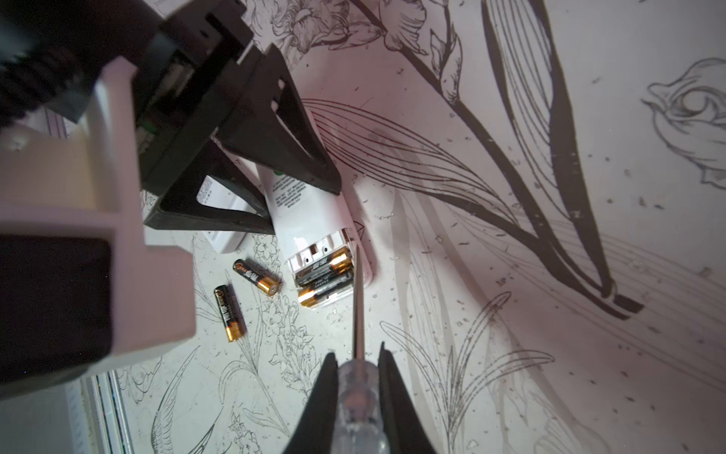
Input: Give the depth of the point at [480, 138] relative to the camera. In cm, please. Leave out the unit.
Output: 13.8
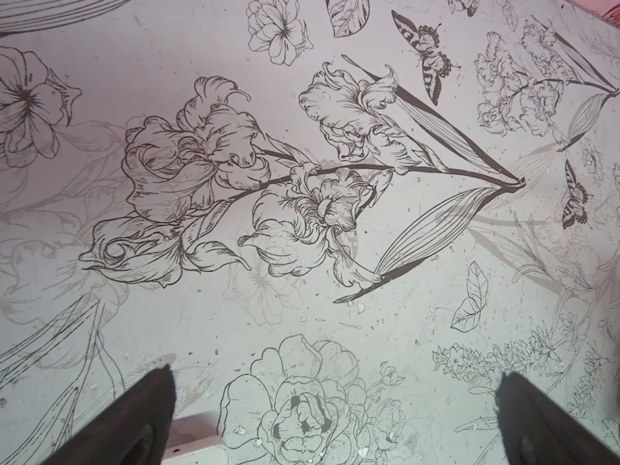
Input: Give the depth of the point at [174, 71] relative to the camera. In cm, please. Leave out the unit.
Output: 22.4
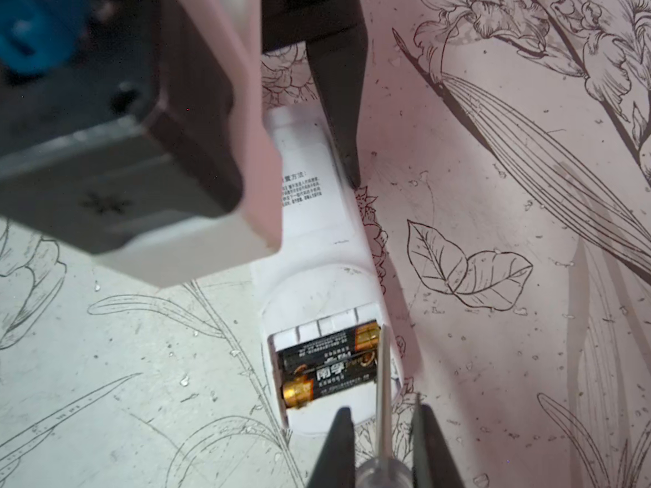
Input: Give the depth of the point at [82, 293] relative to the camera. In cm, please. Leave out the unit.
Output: 20.2
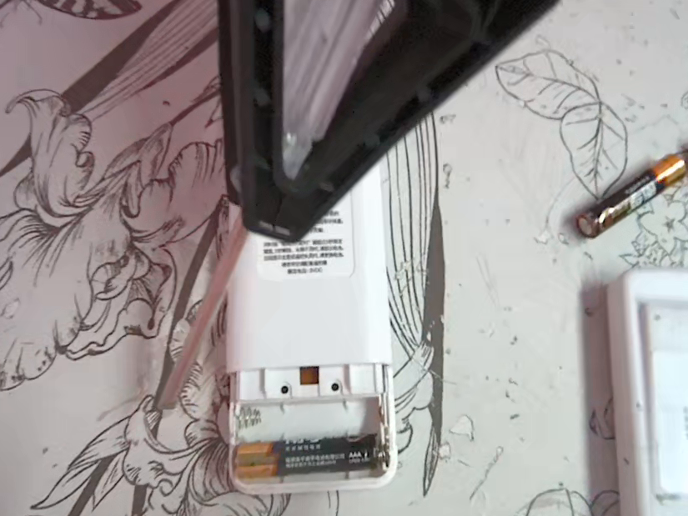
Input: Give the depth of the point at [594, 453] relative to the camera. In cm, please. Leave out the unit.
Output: 18.1
